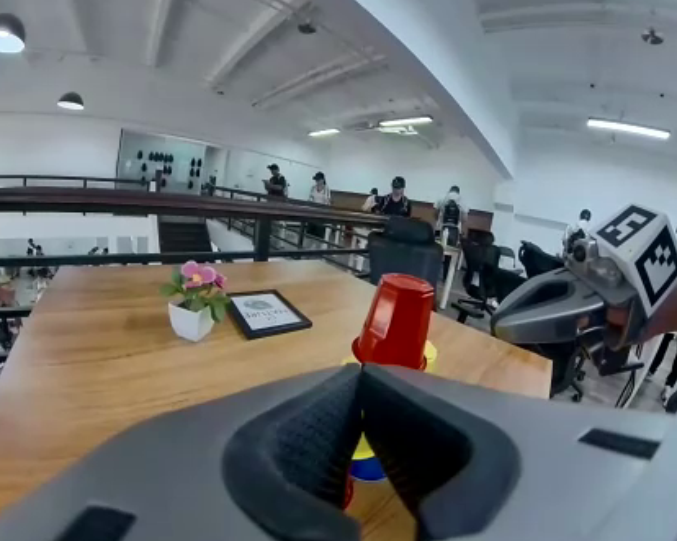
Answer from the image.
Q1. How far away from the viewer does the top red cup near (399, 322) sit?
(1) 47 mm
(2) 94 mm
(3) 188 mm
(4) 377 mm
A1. (3)

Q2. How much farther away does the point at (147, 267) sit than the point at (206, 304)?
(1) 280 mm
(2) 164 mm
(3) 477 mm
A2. (1)

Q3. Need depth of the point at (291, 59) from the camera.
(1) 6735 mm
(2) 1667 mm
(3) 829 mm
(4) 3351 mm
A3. (4)

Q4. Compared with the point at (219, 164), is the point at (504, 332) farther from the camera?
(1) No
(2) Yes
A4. (1)

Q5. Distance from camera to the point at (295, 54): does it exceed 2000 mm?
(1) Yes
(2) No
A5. (1)

